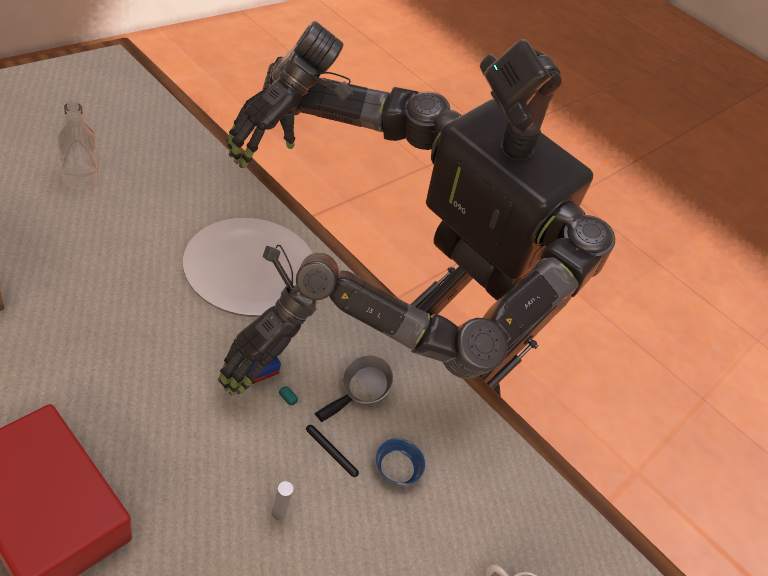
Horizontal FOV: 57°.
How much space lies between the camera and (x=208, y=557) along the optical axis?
108.9cm

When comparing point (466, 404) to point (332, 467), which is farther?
point (466, 404)

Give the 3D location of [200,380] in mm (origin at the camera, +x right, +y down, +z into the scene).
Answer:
(-334, 168, 1292)

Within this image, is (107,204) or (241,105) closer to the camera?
(107,204)

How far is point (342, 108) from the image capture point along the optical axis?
5.064ft

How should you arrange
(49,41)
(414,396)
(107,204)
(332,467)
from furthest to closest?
(49,41), (107,204), (414,396), (332,467)

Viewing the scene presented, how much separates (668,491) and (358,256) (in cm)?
136.1

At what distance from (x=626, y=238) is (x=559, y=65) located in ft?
4.775

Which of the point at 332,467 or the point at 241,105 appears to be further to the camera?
the point at 241,105

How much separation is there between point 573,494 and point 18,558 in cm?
91.6

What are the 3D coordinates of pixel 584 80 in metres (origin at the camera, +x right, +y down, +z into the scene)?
(1.163, -1.204, 4.117)

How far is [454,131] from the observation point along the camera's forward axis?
1.431 m

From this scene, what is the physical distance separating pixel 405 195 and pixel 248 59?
1120 millimetres

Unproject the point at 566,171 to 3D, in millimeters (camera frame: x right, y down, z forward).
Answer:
(359, -229, 1394)

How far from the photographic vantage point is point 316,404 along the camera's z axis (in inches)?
51.76

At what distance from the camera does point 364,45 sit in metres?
3.804

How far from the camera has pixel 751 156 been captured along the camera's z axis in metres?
3.973

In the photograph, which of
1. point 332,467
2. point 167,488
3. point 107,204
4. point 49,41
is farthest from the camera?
point 49,41

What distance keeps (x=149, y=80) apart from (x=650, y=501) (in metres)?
1.971

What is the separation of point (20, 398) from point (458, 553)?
77.8 centimetres

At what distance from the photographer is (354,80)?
3.552 m

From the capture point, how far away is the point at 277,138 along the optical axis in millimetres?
3100

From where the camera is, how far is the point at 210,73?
3.308 metres
